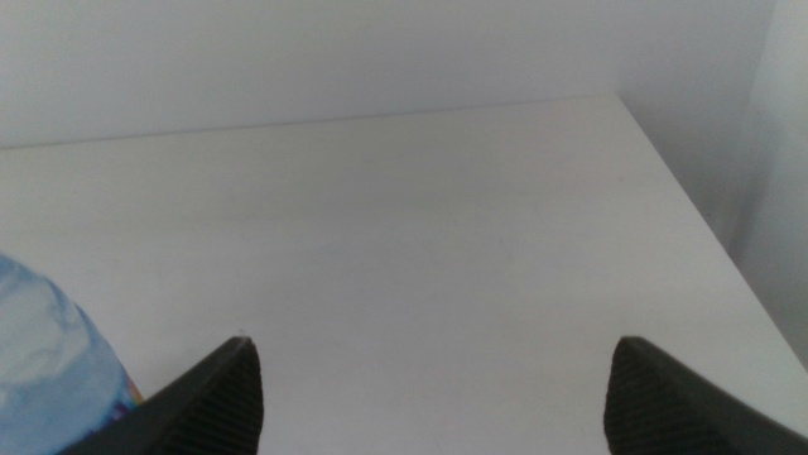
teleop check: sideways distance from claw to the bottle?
14.7cm left
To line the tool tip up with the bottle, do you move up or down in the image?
Down
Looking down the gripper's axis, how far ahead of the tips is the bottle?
10.1cm
